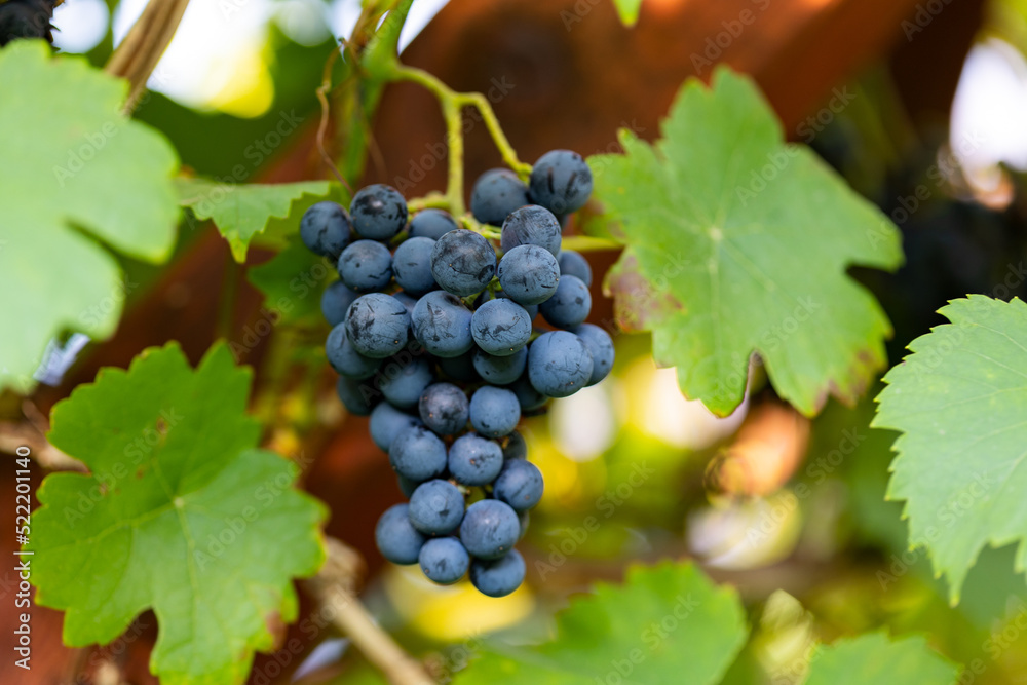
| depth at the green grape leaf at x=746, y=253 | 32 cm |
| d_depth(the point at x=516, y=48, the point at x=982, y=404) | 11 cm |
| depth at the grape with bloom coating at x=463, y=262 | 23 cm |
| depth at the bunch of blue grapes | 25 cm |
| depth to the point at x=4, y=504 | 29 cm |
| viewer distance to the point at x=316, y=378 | 34 cm |
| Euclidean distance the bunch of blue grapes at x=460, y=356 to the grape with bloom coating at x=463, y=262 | 3 cm |
